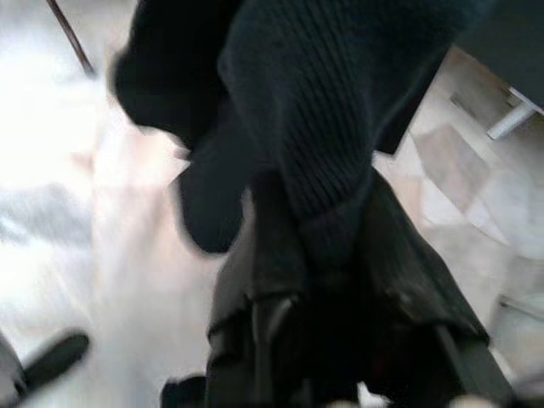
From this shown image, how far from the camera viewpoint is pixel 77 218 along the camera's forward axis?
770 millimetres

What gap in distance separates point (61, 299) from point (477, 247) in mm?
1029

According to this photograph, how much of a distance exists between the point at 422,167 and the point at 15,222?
1.061 meters

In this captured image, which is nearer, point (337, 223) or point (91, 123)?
point (337, 223)

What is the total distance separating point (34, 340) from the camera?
0.660 meters

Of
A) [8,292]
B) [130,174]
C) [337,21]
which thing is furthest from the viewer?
[130,174]

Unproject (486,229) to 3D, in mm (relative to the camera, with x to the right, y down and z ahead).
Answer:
(611, 87, 980)

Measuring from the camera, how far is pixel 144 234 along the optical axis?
2.564 feet

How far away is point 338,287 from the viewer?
62 millimetres

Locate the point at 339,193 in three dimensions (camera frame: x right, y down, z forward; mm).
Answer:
(12, -1, 60)

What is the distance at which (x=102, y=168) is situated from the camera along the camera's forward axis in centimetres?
83.0

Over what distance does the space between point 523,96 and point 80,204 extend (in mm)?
1260

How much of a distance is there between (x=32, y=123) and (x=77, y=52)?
0.228 metres

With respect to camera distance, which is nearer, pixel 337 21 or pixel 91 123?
pixel 337 21

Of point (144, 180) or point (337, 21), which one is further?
point (144, 180)

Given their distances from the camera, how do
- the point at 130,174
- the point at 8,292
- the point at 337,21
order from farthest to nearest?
1. the point at 130,174
2. the point at 8,292
3. the point at 337,21

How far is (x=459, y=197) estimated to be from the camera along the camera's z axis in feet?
3.318

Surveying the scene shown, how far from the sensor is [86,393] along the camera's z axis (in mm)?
636

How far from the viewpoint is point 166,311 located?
72.0 cm

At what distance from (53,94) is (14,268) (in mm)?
453

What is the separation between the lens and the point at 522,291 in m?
0.918

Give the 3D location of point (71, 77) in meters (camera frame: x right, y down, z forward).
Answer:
(-0.539, -0.326, 0.918)

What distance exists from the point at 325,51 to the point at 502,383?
0.072 metres
